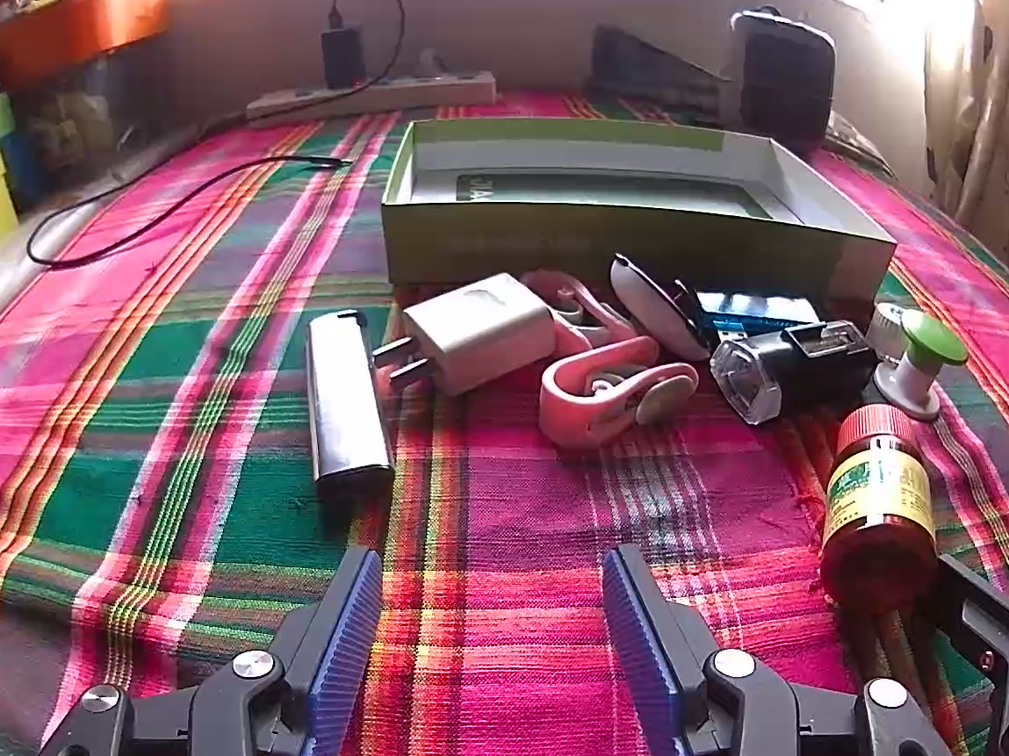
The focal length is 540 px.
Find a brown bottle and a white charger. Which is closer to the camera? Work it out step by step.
Brown bottle: pixel (879, 509), depth ≈ 10.1 cm
White charger: pixel (484, 334), depth ≈ 16.4 cm
Comparison: 10.1 < 16.4
Closer to the camera: brown bottle
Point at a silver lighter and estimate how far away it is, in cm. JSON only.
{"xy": [343, 404], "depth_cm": 15.7}
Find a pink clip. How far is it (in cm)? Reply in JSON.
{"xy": [607, 386], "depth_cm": 15.2}
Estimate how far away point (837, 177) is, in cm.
38.5
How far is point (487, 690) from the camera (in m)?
0.11
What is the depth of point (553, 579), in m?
0.13
